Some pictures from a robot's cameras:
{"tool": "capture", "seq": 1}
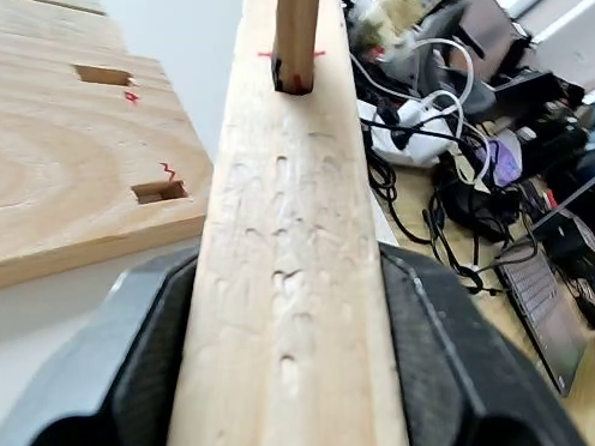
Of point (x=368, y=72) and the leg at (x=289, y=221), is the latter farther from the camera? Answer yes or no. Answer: No.
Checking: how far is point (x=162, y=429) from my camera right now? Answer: 0.065 metres.
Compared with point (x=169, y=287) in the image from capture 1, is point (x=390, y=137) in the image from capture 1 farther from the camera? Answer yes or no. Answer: Yes.
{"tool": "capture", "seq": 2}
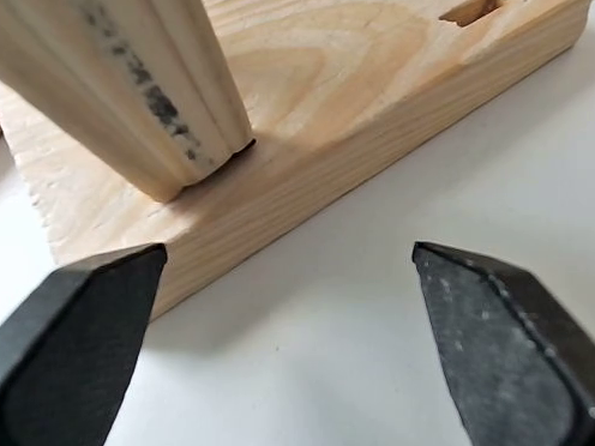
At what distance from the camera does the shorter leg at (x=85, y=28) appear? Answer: I'd say 0.076 metres.
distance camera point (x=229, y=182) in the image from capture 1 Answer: Close to 0.094 metres.
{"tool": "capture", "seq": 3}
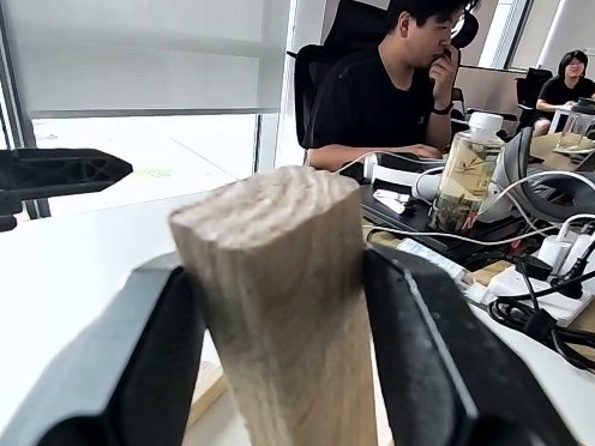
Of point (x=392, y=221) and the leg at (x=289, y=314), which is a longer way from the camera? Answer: Point (x=392, y=221) is the farther one.
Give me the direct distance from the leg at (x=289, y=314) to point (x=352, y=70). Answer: Just about 1.153 metres.
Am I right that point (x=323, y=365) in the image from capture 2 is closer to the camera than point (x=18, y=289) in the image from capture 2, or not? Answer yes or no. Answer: Yes.
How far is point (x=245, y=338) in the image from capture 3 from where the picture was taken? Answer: The depth is 0.082 metres.
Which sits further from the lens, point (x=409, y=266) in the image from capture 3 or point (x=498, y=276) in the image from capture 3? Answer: Looks like point (x=498, y=276) in the image from capture 3.
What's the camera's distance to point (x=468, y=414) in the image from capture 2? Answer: Approximately 0.073 metres.
